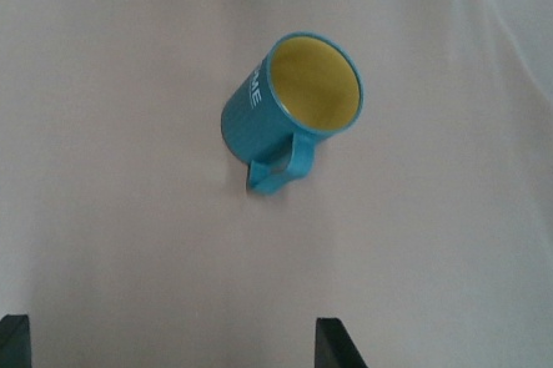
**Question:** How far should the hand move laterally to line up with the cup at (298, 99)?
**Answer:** 0.090 m to the right

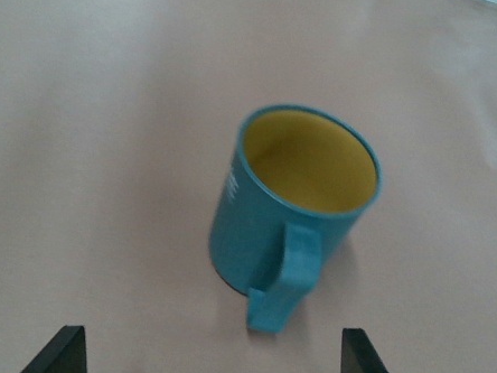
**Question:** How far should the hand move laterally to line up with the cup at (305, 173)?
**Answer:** 0.050 m to the right

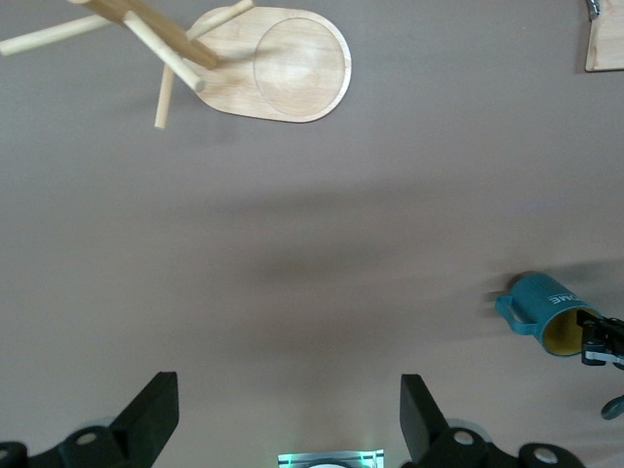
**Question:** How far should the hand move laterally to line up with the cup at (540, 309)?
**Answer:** 0.298 m to the right

